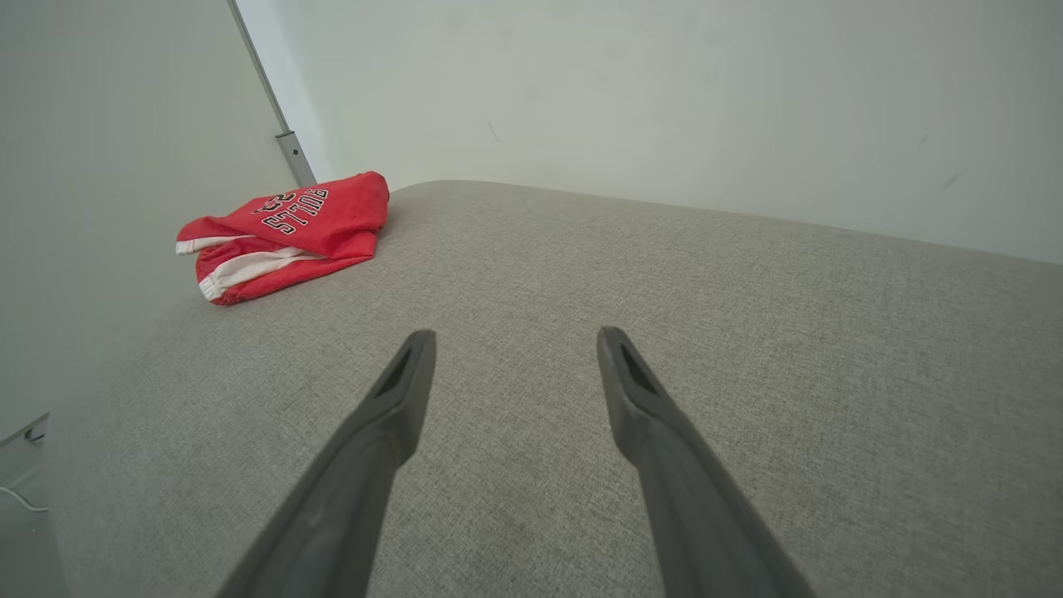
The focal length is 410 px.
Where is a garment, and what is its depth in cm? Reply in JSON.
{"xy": [296, 235], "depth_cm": 32.6}
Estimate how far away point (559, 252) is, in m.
0.286
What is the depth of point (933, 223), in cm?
35.8
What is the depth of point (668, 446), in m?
0.076
